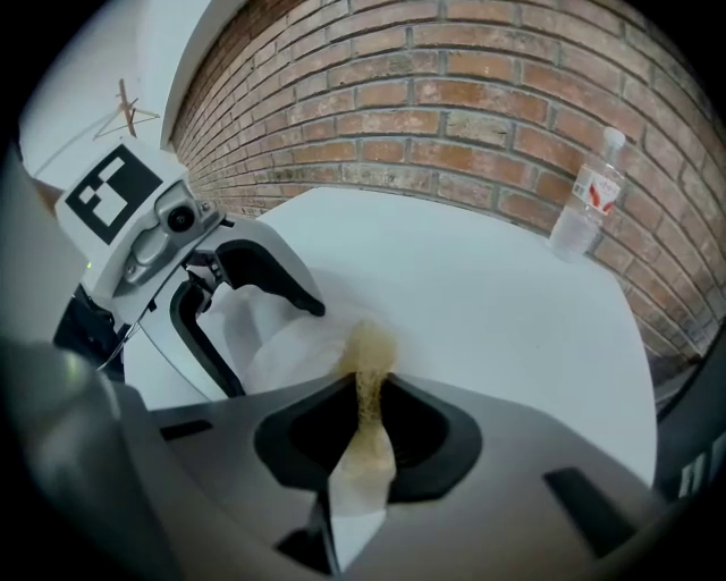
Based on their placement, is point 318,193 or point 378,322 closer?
point 378,322

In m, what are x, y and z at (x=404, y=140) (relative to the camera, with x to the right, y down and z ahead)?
(0.071, -0.299, 0.276)

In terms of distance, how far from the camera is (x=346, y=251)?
231mm

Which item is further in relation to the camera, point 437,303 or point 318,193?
point 318,193

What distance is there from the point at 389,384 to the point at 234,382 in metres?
0.10

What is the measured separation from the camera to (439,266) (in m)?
0.20

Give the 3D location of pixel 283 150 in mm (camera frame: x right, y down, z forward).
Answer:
(-275, -443, 424)

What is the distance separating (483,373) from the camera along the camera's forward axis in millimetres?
117

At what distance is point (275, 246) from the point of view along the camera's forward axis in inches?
4.74

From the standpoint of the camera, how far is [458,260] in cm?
20.8

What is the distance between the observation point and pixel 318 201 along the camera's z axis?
374mm

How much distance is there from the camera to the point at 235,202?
0.80 metres

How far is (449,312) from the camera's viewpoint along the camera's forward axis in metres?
0.16

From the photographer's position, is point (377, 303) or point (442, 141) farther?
point (442, 141)

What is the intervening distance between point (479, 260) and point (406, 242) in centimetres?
10.4

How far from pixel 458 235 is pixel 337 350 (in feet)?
0.79

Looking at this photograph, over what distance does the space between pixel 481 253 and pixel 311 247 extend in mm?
247

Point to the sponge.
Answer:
(370, 346)
